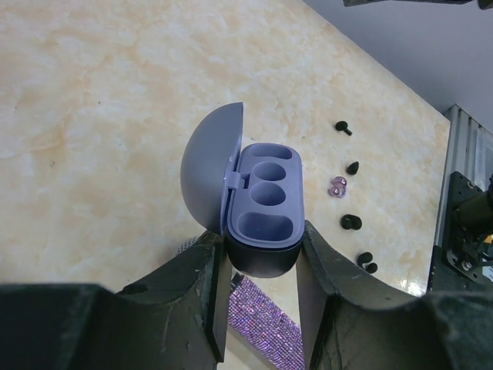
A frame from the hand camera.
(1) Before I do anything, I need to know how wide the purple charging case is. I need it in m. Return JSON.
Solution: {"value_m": 0.057}
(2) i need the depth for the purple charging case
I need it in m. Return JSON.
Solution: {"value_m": 0.123}
